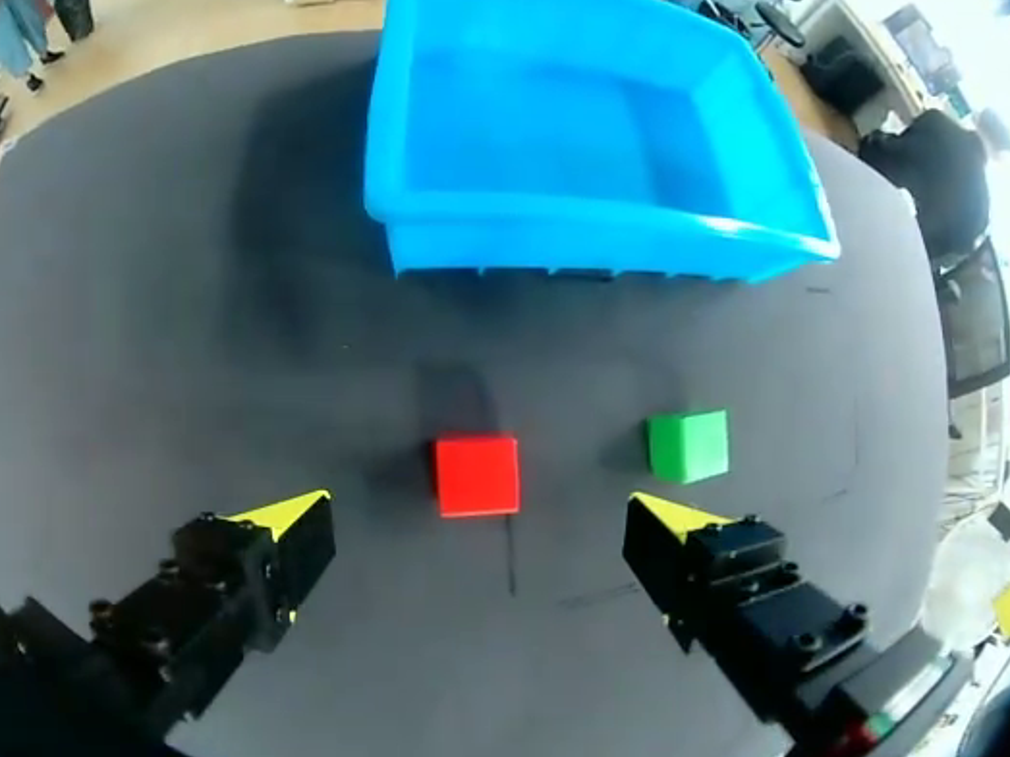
closer one (the blue plastic box, the small red cube seen at (479,466)) = the small red cube
the green cube seen at (688,443) depth = 0.16 meters
